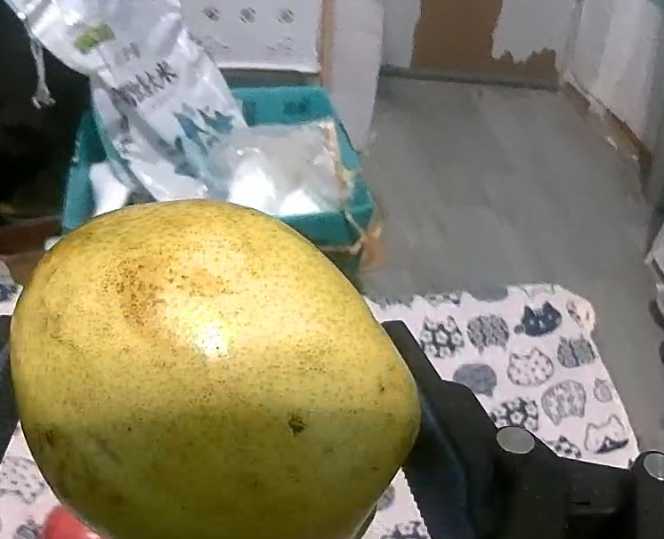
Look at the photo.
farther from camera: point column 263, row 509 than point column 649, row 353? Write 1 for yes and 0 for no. 0
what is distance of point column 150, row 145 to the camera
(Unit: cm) 61.3 cm
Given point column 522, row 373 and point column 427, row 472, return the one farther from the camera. Point column 522, row 373
